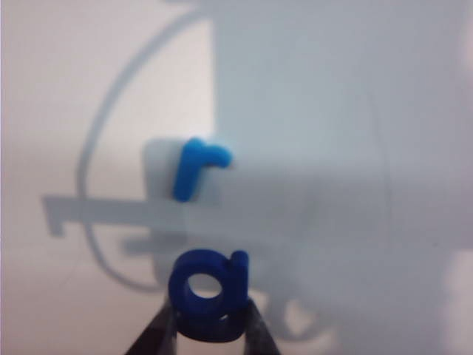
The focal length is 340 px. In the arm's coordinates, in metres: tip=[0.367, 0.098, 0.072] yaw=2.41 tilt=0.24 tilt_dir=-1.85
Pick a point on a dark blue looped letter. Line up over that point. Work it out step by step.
Dark blue looped letter: pixel (207, 285)
Where the gripper would land: (213, 292)
Error right in the picture ≈ -0.010 m
Error up in the picture ≈ -0.022 m (measured parallel to the ground, though from here the point appears above the landing spot)
Picture right, in the arm's axes = (cos(yaw), sin(yaw)) = (cos(2.41), sin(2.41)) = (-0.744, 0.668)
Picture up, in the arm's axes = (-sin(yaw), cos(yaw)) = (-0.668, -0.744)
Move = error right * picture right + error up * picture up = -0.010 * (-0.744, 0.668) + (-0.022) * (-0.668, -0.744) = (0.022, 0.010) m
Target = tip + move = (0.367, 0.098) + (0.022, 0.010) = (0.389, 0.108) m
Distance to move = sqrt(0.022^2 + 0.010^2) = 0.024 m
Lined up to begin with (within 0.02 m)? 0.024 >= 0.02, so no
